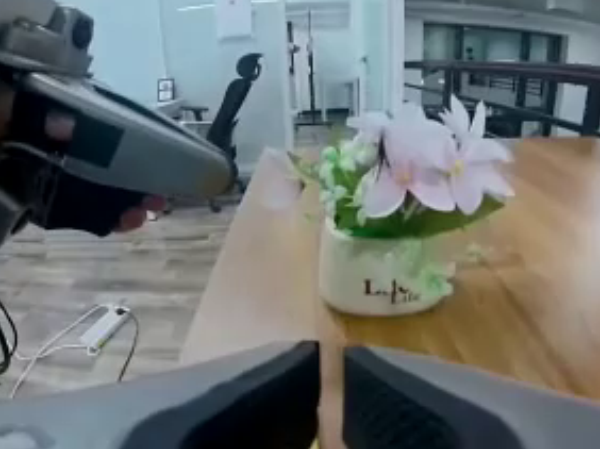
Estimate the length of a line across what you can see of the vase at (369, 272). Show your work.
Real size ≈ 12.2 cm
Edge pixels: (320, 262), (451, 289)
Size in the image = √((451 - 320)² + (289 - 262)²) = 134 px
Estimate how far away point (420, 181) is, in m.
0.19
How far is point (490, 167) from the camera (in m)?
0.20
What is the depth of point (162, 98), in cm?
279.1
